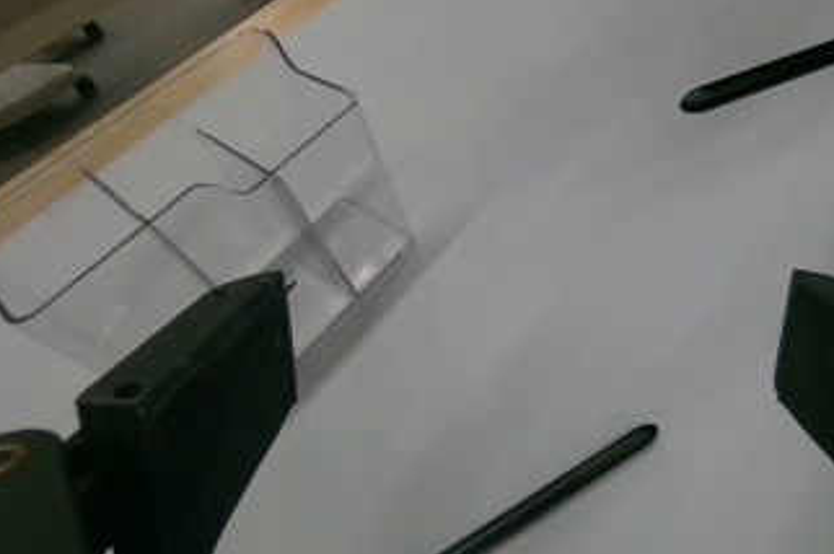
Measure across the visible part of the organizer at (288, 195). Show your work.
Physical size ≈ 12.4 cm
Opposite edges: (52, 346), (366, 126)
Apparent size = √((366 - 52)² + (346 - 126)²) = 383 px
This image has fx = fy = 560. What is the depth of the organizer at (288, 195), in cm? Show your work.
Depth = focal length · physical size / apparent size = 560 · 12.4 / 383 = 18.1 cm
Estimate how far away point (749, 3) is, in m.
0.339
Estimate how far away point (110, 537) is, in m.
0.062
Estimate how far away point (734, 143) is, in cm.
27.6
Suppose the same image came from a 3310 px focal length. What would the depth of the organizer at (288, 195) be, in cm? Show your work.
Depth = focal length · physical size / apparent size = 3310 · 12.4 / 383 = 107.2 cm
